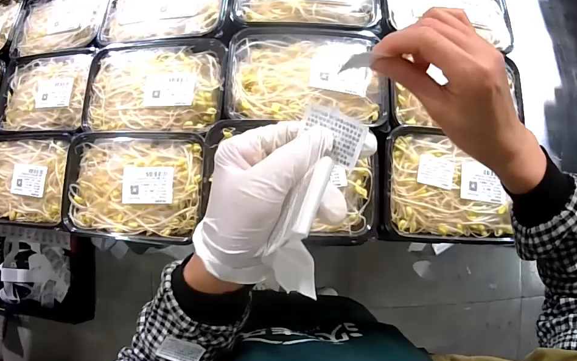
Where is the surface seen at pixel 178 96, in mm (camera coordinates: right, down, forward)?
(-127, -99, 417)

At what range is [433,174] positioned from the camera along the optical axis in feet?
1.25

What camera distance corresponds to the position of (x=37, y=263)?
1.45 m

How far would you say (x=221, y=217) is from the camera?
0.23 m

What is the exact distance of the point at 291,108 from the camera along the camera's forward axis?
0.41 metres

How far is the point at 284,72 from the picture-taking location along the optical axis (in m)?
0.42

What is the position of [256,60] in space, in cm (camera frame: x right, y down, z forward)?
(-3.6, -13.9, 42.2)

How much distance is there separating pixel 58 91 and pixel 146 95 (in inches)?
5.73

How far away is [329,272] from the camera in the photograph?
58.89 inches

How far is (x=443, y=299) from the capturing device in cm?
143.7

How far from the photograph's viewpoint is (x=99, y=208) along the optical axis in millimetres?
401

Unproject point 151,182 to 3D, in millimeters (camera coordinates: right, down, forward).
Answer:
(-149, 1, 393)

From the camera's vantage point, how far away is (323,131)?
0.22 metres

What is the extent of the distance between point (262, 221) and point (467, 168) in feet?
0.90
